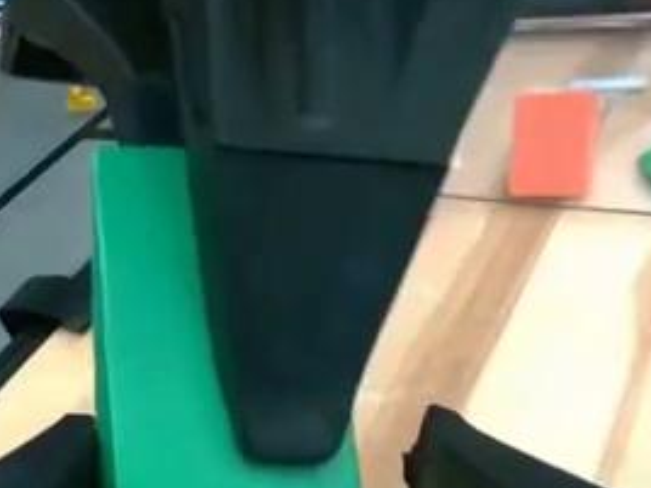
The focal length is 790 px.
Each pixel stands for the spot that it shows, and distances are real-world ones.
Tell me the distance between point <346, 321> and point <470, 472>.

I'd say 0.9 in.

Say the depth of point <110, 256>.

3.7 in.

Give me the range from the camera to point <346, 321>.

Estimated at 3.4 in.

